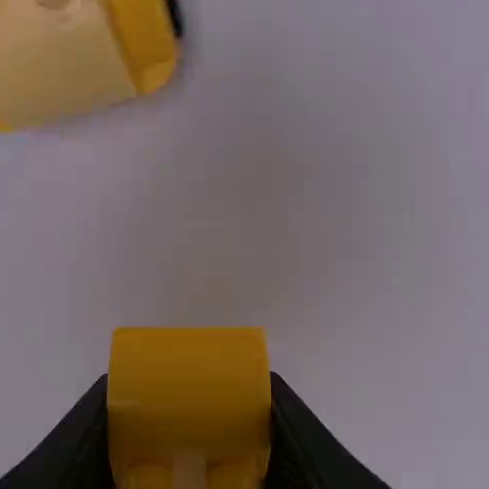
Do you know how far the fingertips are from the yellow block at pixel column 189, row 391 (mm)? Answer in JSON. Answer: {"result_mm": 18}
